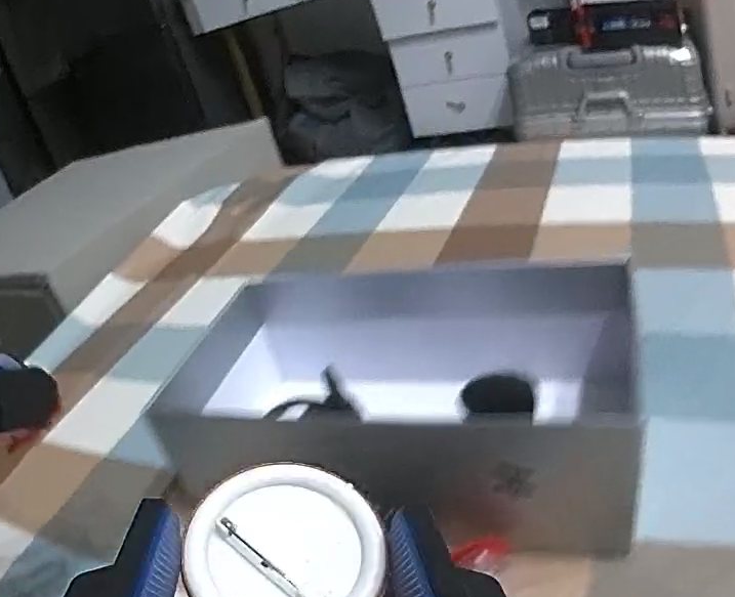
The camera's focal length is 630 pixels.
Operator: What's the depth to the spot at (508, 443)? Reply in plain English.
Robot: From the lens, the spot at (508, 443) is about 0.183 meters away.
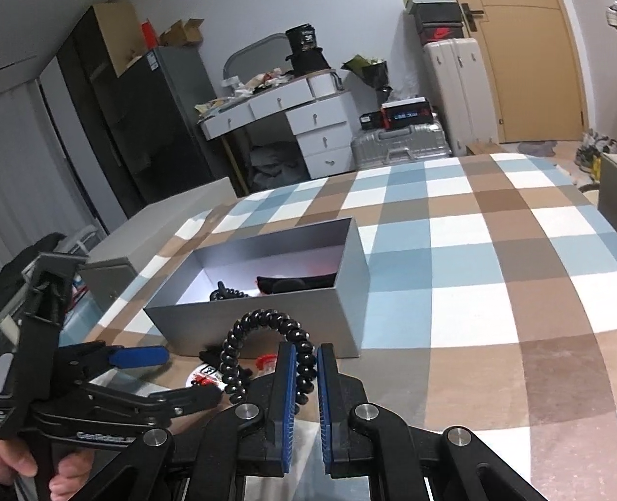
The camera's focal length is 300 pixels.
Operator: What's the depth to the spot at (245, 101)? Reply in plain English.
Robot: From the lens, the spot at (245, 101) is about 1.669 meters away.
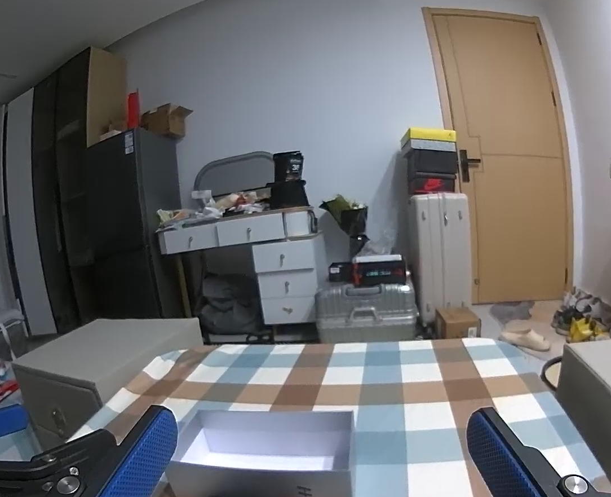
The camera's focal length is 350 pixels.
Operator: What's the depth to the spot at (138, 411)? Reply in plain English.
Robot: From the lens, the spot at (138, 411) is about 0.468 meters away.
